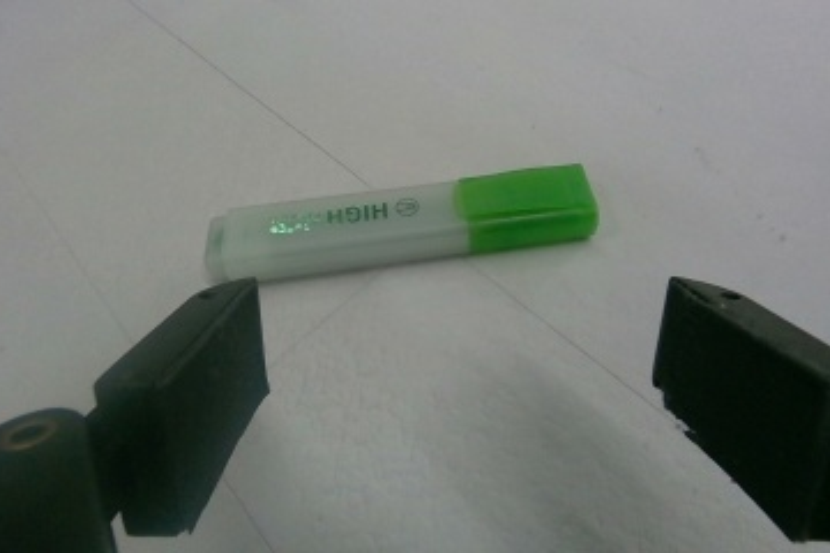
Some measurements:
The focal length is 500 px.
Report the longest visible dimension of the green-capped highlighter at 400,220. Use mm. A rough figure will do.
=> 120 millimeters.
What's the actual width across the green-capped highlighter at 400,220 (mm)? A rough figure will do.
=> 23 millimeters.
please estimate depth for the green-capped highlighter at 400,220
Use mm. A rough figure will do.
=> 153 millimeters.
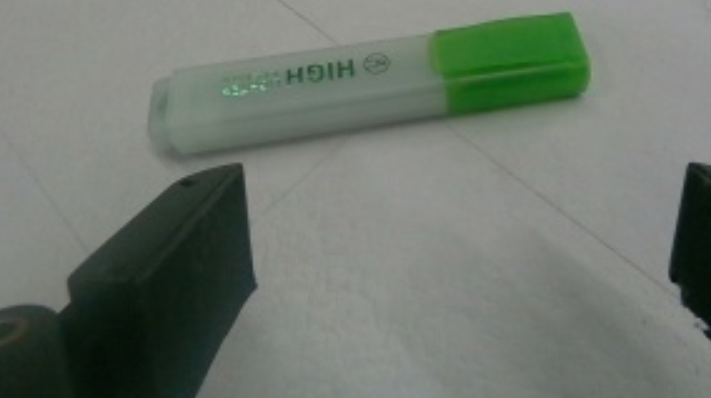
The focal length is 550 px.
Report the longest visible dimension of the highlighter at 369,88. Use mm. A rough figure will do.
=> 120 millimeters.
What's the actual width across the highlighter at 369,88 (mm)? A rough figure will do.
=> 24 millimeters.
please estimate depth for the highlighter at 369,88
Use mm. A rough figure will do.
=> 147 millimeters.
